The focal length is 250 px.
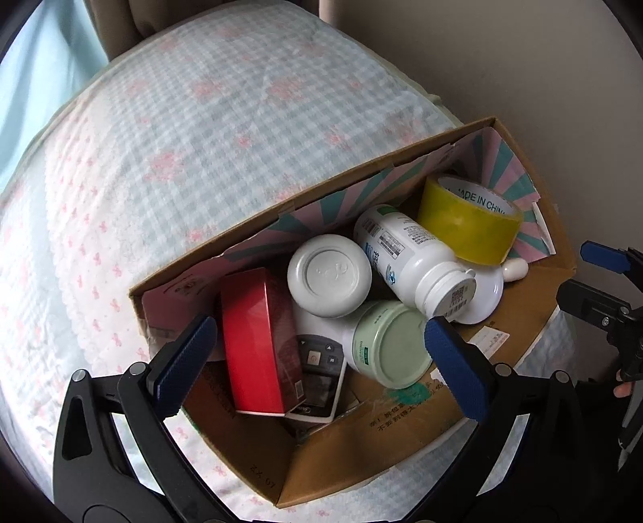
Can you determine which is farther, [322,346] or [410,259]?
[322,346]

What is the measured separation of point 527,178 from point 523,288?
10.4 centimetres

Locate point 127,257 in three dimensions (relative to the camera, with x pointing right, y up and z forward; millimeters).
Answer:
(-213, -10, 210)

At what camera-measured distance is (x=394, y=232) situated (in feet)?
0.542

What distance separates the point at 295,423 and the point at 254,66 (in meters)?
0.431

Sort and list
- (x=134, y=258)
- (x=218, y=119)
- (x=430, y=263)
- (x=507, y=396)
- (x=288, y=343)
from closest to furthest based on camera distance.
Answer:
(x=507, y=396) < (x=430, y=263) < (x=288, y=343) < (x=134, y=258) < (x=218, y=119)

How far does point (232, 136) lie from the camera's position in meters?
0.255

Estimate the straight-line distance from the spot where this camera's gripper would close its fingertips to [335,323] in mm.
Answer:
72

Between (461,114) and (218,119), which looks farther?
(461,114)

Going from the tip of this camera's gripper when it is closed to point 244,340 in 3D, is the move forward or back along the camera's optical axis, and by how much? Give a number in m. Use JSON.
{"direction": "forward", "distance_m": 0.024}

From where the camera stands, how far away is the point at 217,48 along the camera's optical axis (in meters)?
0.270

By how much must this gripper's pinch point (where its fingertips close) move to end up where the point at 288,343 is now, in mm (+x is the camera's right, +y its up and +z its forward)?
(-24, -35, 42)

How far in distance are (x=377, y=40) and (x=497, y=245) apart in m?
0.533

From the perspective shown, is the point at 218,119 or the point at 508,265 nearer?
the point at 508,265

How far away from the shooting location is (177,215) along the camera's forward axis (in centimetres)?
22.6

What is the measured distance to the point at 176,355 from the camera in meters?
0.073

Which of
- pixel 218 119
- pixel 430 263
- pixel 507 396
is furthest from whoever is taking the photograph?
pixel 218 119

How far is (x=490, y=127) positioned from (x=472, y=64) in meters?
0.266

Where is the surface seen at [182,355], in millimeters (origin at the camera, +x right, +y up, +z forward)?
(-52, -39, 75)

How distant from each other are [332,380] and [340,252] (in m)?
0.108

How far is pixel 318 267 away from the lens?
16.1cm

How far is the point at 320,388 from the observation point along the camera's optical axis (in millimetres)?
181

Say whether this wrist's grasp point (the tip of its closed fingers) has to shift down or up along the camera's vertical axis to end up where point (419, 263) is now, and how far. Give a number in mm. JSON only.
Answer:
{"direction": "up", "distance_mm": 26}

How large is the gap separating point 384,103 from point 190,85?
10.83 inches

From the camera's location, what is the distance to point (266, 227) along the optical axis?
139 mm

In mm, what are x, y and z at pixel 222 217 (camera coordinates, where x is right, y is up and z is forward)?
(-98, 32, 230)

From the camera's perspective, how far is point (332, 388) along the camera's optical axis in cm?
18.3
